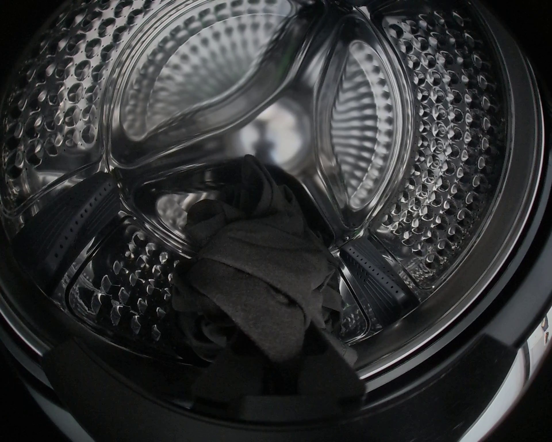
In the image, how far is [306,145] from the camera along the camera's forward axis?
7.14 inches

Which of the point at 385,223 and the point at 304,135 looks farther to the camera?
the point at 385,223

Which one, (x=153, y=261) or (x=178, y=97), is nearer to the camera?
(x=178, y=97)

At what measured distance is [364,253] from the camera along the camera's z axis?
0.23 meters

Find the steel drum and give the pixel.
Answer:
(448,115)

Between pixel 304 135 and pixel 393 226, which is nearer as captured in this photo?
pixel 304 135

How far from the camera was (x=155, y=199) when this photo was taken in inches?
7.73

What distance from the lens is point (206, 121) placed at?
0.462 ft

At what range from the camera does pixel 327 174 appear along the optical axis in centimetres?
20.4

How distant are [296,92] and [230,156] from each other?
110mm

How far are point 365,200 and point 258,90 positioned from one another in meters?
0.26

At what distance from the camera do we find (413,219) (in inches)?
7.81

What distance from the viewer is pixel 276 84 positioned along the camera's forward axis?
12.7 centimetres

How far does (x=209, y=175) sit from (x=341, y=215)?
0.23 m

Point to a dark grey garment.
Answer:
(259,276)

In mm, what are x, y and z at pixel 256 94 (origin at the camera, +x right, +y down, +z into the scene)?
(-20, -135, 131)

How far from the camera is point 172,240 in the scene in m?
0.24

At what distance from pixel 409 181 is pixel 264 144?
0.26 metres

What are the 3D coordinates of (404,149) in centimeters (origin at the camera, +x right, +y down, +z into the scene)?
(23.7, -13.0, 20.4)
